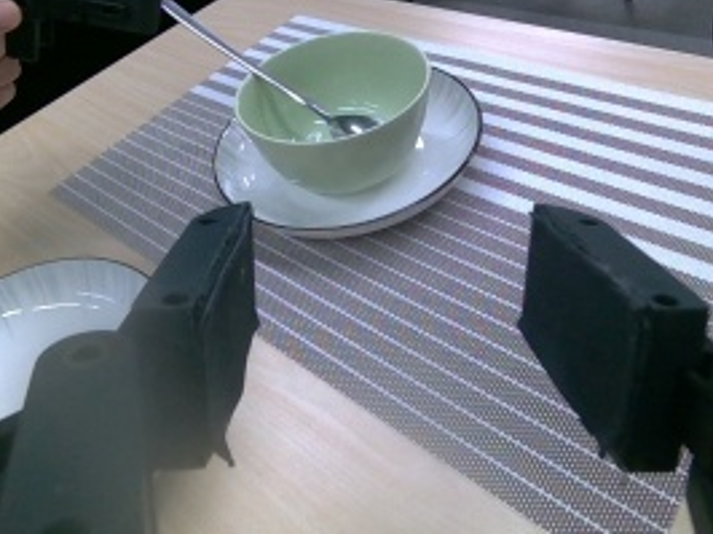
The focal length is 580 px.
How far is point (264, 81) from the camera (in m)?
0.392
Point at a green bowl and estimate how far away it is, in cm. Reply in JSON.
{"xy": [363, 71], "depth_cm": 40.3}
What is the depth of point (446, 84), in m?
0.413
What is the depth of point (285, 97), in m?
0.404
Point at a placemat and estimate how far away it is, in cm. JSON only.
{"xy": [390, 304], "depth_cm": 32.1}
